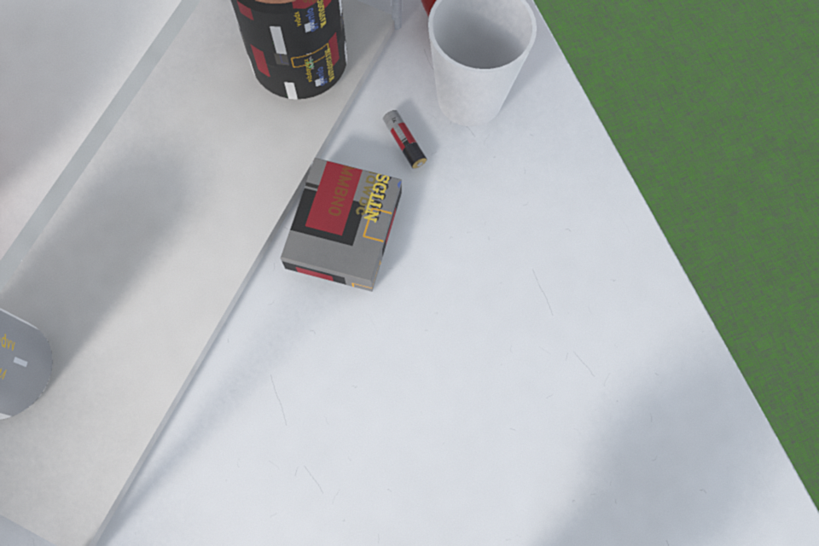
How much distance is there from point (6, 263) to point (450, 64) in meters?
0.336

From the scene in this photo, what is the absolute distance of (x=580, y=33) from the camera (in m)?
1.564

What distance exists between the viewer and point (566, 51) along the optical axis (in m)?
1.550

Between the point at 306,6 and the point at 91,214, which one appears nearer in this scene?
the point at 306,6

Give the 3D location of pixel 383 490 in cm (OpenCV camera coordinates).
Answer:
(-1.9, 15.5, 53.1)

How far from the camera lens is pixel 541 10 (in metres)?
1.581

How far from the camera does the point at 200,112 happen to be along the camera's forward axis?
23.98 inches

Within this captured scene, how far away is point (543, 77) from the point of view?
63.8cm

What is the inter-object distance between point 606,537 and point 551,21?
50.39 inches

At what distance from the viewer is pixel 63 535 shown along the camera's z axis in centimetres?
50.8

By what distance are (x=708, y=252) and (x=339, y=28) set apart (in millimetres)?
1067

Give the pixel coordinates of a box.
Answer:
(342, 224)

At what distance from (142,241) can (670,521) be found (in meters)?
0.441

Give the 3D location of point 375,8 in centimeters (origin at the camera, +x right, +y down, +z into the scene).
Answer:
(-2.9, -22.8, 64.3)

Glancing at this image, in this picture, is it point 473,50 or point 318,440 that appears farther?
point 473,50

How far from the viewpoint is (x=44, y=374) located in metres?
0.528

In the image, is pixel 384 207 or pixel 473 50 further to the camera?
pixel 473 50

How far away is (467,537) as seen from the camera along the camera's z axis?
0.522m
